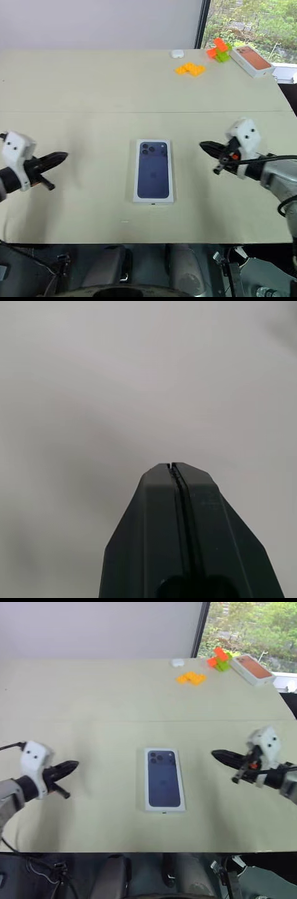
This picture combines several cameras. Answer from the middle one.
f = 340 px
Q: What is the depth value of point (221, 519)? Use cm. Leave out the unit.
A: 6.7
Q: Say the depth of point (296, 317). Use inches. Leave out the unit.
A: 8.6
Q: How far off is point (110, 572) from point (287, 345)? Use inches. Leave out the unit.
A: 7.5
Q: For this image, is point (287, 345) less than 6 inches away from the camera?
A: no
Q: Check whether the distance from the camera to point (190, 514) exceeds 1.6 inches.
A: yes
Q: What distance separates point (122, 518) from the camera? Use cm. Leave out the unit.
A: 7.3
